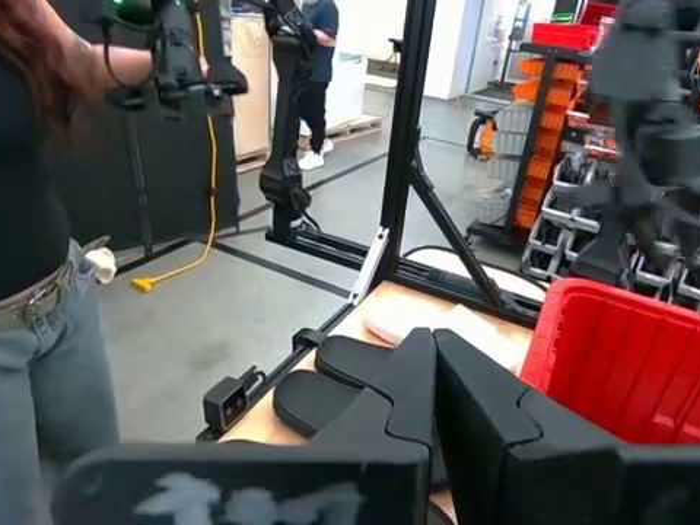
camera-to-spot at (411, 148) distance - 0.8m.
measured distance the spot at (579, 220) to the spot at (400, 305) - 1.6m.
farther object (the spot at (352, 161) | the spot at (579, 220)) - The spot at (352, 161).
real distance the spot at (411, 148) to the spot at (585, 196) - 0.4m.
the spot at (585, 196) camera range - 0.5m.
nearer item, the spot at (575, 115) vs the spot at (537, 165) - The spot at (575, 115).
the spot at (400, 305) depth value - 0.8m.
